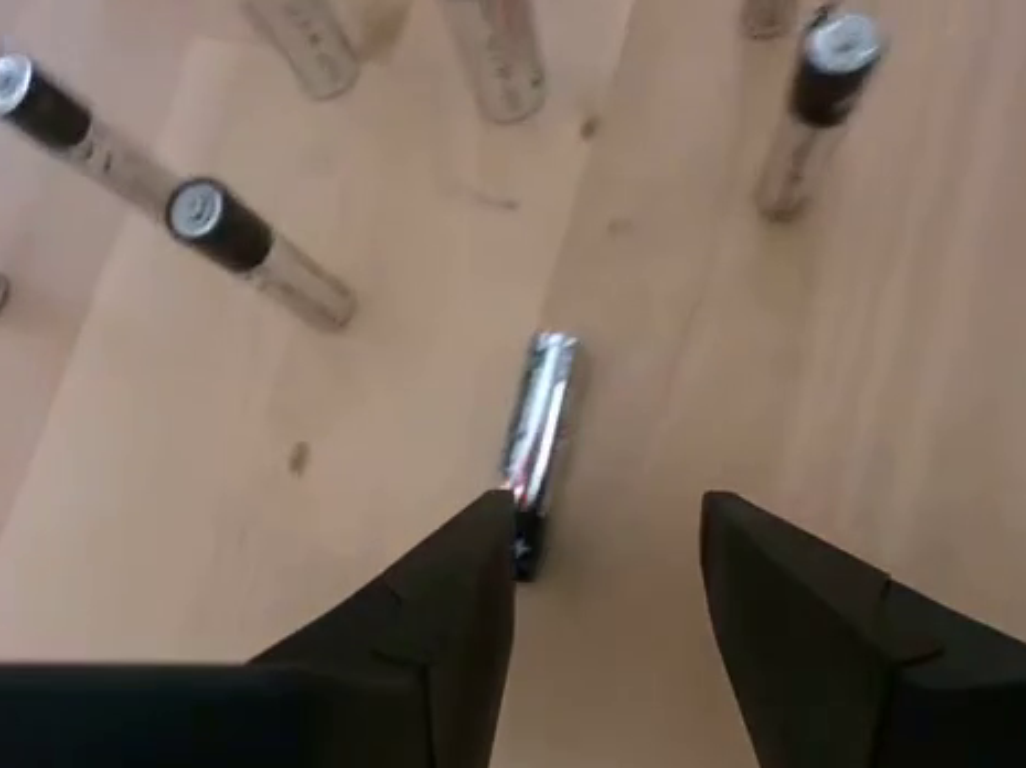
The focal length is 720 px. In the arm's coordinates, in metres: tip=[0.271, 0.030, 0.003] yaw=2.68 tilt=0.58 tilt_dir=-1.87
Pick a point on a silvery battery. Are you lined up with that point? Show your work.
Silvery battery: at (504, 89)
Going straight down, the gripper lands at: (619, 534)
Offset right in the picture ≈ -0.018 m
Offset up in the picture ≈ 0.081 m
Picture right, in the arm's axes = (cos(yaw), sin(yaw)) = (cos(2.68), sin(2.68)) = (-0.895, 0.445)
Picture up, in the arm's axes = (-sin(yaw), cos(yaw)) = (-0.445, -0.895)
Move = offset right × picture right + offset up × picture up = -0.018 × (-0.895, 0.445) + 0.081 × (-0.445, -0.895) = (-0.020, -0.081) m
Goal = tip + move = (0.271, 0.030) + (-0.020, -0.081) = (0.251, -0.051) m
Length of the move = √((-0.020)² + (-0.081)²) = 0.083 m
Lined up (within 0.02 m)? 0.083 ≥ 0.02, so no
